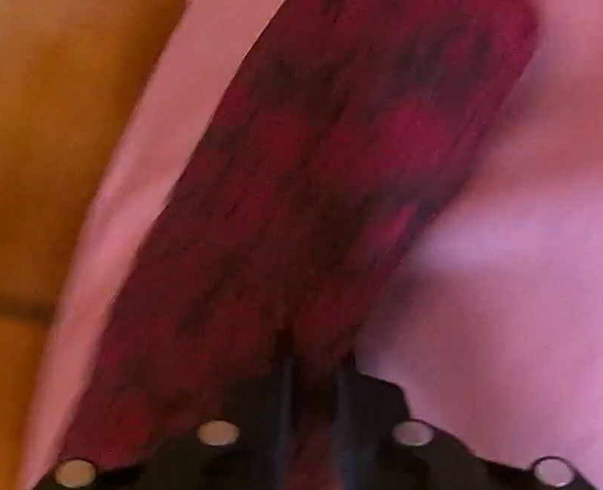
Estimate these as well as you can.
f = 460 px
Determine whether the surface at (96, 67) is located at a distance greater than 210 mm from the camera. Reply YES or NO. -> YES
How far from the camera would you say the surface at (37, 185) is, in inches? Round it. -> 16
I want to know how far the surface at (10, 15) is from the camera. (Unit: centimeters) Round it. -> 33
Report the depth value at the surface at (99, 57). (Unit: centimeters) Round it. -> 40
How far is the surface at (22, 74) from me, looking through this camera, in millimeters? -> 357
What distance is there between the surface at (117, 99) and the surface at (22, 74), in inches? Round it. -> 4
